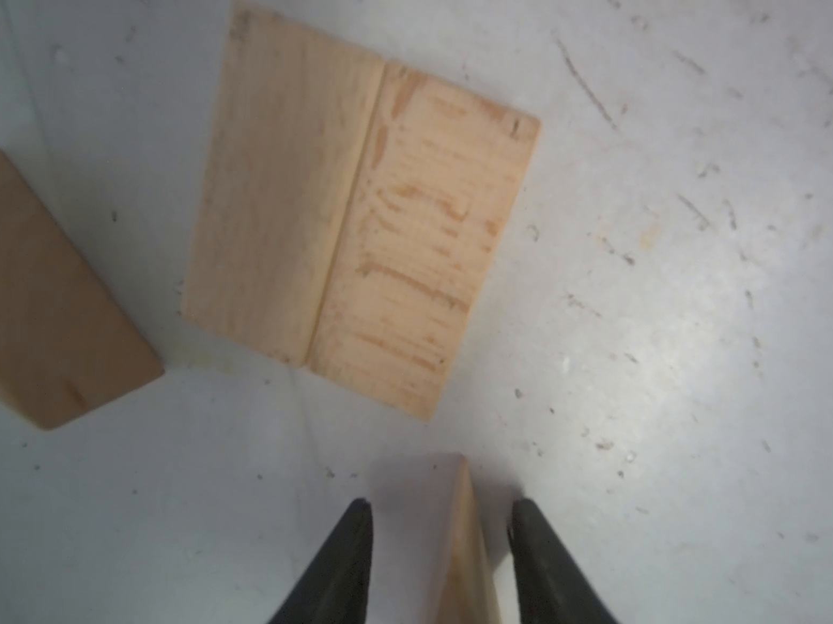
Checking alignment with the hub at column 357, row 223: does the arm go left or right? left
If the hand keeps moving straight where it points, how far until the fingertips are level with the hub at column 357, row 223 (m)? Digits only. 0.007
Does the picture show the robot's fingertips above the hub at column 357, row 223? no
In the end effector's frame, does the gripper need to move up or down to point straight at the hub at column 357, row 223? up
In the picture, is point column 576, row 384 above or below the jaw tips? above
